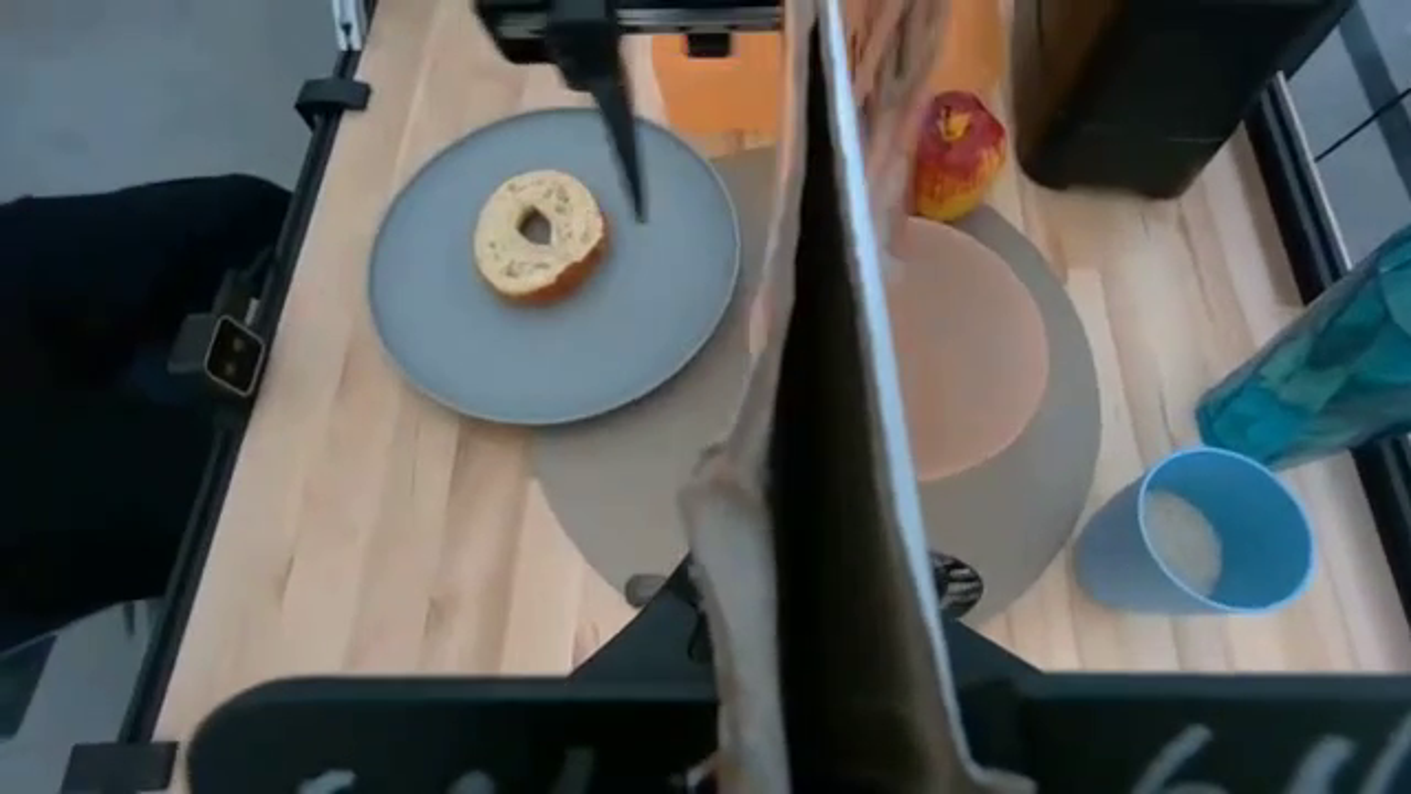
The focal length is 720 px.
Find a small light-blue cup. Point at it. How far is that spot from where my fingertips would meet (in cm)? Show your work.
Where the fingertips would meet: pixel (767, 522), depth ≈ 10.9 cm
Small light-blue cup: pixel (1226, 486), depth ≈ 36.8 cm
Forward = object depth - fingertip depth = 36.8 - 10.9 = 25.9 cm
Right of the fingertips ≈ 26.5 cm
Down from the fingertips ≈ 2.6 cm
Total distance = sqrt(forward^2 + right^2 + down^2) = sqrt(25.9^2 + 26.5^2 + 2.6^2) = 37.1 cm
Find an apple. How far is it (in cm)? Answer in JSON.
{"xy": [962, 146], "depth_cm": 45.5}
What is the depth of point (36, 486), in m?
0.69
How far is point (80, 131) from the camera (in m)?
1.71
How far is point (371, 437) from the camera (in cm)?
47.2
